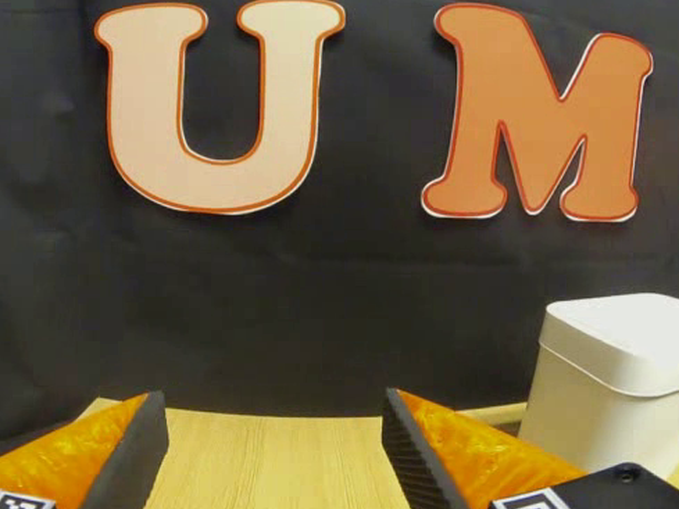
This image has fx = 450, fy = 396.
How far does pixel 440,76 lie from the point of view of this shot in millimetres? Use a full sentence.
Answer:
The range from the camera to pixel 440,76 is 509 mm.
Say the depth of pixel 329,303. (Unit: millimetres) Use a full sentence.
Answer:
The range from the camera to pixel 329,303 is 596 mm.
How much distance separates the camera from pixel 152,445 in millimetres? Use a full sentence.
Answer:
The distance between the lens and pixel 152,445 is 124 mm.
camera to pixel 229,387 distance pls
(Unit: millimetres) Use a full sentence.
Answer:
The z-distance from the camera to pixel 229,387 is 624 mm.
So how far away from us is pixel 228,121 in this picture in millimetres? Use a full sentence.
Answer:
Relative to the camera, pixel 228,121 sits at a depth of 511 mm.
